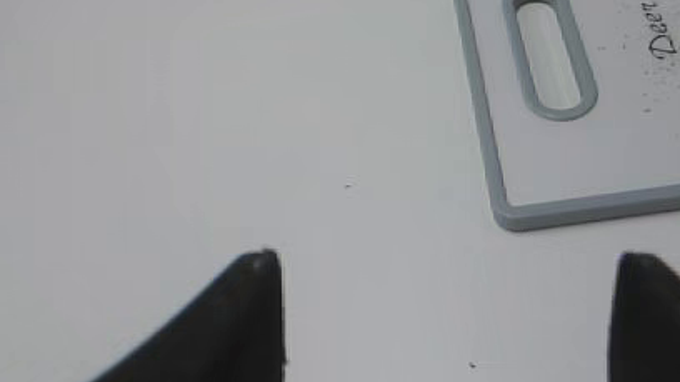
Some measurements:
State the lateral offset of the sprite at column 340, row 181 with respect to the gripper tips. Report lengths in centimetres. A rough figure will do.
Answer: no sprite in view
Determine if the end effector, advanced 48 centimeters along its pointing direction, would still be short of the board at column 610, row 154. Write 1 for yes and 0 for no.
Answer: 0
